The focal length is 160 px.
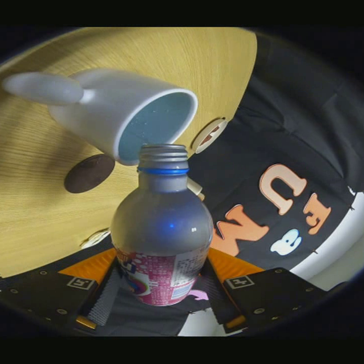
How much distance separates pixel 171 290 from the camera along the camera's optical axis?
9.9 cm

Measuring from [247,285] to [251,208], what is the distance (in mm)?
853

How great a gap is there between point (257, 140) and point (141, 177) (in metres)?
0.926

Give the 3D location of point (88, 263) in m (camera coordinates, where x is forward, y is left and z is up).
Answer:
(0.092, 0.067, -0.071)

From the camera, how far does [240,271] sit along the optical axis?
0.301ft

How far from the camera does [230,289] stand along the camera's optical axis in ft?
0.219

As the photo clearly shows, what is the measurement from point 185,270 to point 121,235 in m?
0.051

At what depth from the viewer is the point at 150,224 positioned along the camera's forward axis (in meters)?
0.084

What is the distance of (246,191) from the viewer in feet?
2.757

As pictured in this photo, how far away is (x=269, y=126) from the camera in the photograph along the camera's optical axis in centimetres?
84.8

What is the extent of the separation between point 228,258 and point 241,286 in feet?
0.153

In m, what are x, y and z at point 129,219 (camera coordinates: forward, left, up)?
(0.088, 0.029, -0.025)

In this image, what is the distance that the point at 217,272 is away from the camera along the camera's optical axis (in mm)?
93

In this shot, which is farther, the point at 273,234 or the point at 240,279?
the point at 273,234

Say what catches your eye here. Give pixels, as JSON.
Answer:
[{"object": "round dark brown coaster", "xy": [88, 173]}, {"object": "clear plastic bottle", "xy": [161, 222]}, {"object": "black cloth wall", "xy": [283, 152]}, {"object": "white cup", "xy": [127, 113]}]

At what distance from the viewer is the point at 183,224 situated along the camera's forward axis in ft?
0.288

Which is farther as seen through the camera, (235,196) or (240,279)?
(235,196)
